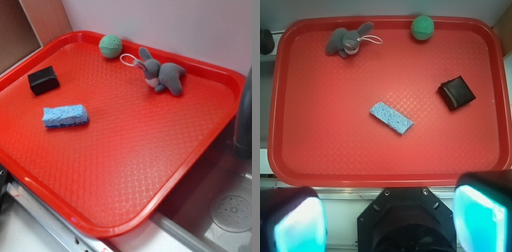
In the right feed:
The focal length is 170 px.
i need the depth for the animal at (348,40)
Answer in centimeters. 28.8
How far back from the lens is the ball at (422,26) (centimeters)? 30.6
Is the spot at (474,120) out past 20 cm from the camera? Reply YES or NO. YES.
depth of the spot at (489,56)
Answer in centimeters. 32.2
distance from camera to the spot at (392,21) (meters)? 0.325
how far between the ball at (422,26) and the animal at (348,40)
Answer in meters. 0.133
